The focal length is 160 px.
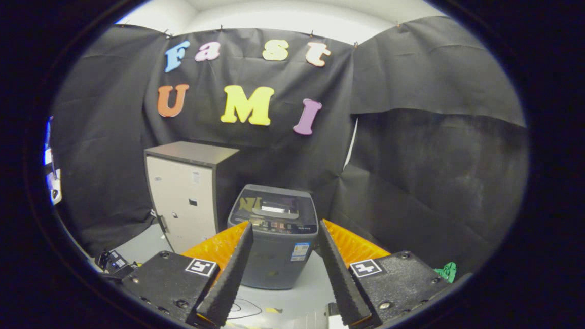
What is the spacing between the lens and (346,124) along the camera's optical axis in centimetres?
107.4

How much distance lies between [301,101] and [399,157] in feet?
2.470

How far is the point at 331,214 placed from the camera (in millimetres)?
1182

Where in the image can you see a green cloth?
(445, 271)

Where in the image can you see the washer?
[275,239]

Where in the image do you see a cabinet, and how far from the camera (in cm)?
[185,193], 54.6 cm

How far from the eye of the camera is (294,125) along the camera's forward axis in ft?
3.647

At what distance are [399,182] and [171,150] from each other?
1.067 metres

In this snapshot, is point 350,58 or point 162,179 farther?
point 350,58

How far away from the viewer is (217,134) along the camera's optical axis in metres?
1.088

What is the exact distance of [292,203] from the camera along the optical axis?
78.3 centimetres

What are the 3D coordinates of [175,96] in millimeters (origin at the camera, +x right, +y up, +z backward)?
(-949, 628, -945)

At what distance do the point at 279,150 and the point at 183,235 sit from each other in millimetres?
899

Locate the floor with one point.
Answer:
(138, 246)

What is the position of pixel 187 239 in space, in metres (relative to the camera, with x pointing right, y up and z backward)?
(-0.544, -0.453, -0.630)

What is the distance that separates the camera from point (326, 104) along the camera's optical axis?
106.8 cm

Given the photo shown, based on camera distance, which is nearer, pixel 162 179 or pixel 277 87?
pixel 162 179

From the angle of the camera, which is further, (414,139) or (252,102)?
(252,102)

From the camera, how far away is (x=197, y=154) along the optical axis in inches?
23.05

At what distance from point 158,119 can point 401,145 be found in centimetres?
175.0

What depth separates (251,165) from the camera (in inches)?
46.89
